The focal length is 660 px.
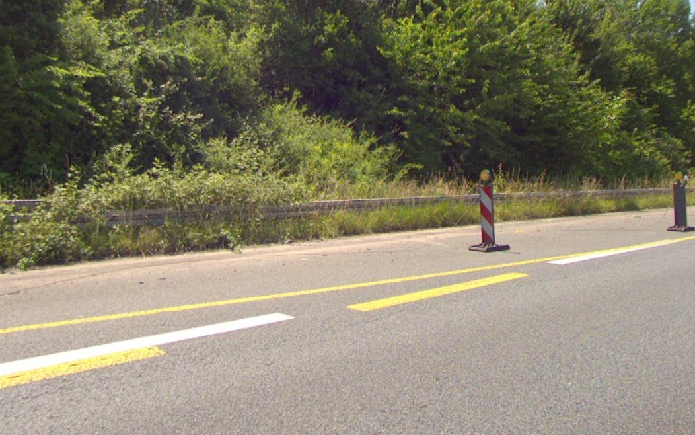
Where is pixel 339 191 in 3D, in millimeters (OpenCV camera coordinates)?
(-240, -686, 17846)

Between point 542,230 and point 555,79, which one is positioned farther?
point 555,79

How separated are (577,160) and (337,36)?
12.4 metres

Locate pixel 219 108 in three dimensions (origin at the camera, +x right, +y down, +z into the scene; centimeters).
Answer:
(-355, -287, 1769)

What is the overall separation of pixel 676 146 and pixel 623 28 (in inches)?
469

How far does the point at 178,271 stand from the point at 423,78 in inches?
723

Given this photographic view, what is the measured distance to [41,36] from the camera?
49.2 feet

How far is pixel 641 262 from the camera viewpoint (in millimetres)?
11379

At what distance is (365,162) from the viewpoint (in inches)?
768

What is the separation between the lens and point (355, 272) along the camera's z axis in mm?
9586

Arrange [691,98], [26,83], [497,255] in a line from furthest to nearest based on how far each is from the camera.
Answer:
[691,98], [26,83], [497,255]

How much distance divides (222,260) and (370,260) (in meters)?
2.42

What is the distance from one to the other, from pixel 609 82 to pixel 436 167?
16.7m

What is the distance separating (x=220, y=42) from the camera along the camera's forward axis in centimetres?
1961

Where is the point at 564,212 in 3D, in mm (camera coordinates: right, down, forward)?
(7214, -213, 23170)

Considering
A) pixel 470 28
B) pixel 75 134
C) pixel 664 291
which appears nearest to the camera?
pixel 664 291

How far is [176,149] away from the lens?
15652 millimetres

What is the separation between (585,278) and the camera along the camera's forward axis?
962cm

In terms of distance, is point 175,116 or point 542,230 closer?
point 175,116

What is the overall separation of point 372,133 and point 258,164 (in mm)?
6871

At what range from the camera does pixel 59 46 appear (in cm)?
1514

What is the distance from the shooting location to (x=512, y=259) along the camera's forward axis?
37.4 ft
